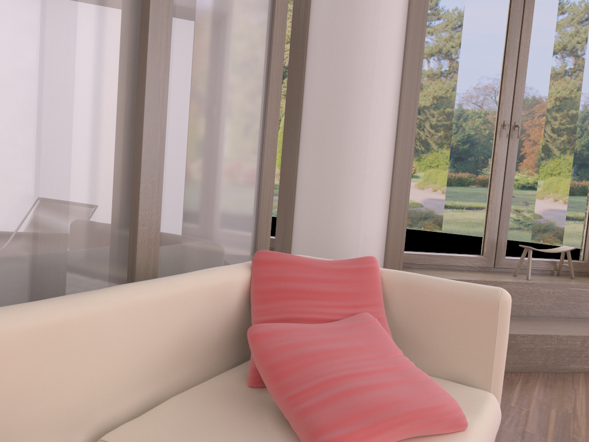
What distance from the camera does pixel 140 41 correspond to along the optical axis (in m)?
1.57

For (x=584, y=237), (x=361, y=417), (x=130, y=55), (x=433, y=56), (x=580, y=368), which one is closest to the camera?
(x=361, y=417)

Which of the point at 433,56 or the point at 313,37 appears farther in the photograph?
the point at 433,56

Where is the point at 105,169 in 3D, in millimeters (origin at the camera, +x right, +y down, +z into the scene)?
(-574, -156, 1549)

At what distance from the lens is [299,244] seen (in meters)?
3.46

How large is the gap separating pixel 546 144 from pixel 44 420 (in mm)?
3796

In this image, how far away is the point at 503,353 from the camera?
1.69 metres

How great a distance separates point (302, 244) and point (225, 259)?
1.43 m

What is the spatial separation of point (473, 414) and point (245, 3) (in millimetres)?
1648

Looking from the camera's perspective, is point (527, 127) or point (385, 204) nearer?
point (385, 204)

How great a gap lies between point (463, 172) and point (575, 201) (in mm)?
971

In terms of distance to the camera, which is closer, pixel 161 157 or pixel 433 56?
pixel 161 157

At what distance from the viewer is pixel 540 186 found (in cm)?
386

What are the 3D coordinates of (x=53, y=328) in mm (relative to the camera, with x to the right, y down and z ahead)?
(-519, 232, 1097)

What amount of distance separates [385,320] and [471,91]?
2.52 m

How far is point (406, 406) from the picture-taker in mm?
1254

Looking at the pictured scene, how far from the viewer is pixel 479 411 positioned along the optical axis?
1485mm

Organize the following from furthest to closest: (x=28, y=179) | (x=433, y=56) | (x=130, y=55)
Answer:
(x=433, y=56) → (x=130, y=55) → (x=28, y=179)

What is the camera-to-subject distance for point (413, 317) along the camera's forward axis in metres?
1.81

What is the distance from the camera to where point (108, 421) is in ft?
4.14

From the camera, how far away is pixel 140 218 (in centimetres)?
161

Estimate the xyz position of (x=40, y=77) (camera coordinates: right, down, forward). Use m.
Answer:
(-0.66, -0.38, 1.34)

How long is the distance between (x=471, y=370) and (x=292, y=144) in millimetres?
2084
